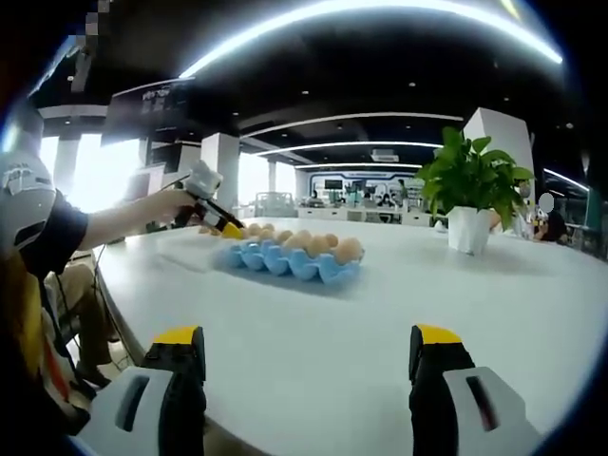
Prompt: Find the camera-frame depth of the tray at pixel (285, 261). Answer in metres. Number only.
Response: 0.306

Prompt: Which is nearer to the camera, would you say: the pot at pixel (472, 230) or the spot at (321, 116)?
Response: pot at pixel (472, 230)

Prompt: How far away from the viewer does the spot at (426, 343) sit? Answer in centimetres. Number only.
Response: 7.0

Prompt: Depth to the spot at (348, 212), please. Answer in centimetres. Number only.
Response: 297.6

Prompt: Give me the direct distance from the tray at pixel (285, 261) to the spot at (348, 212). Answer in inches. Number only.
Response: 108.9

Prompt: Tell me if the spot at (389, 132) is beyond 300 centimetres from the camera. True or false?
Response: true

